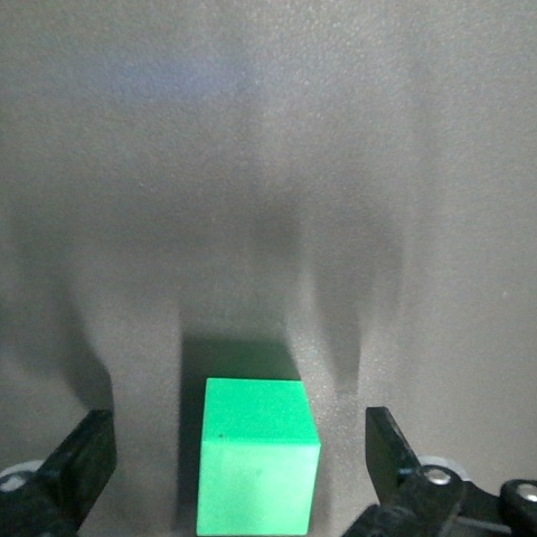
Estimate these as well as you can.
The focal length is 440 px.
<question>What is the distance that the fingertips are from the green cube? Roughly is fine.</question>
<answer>4cm</answer>
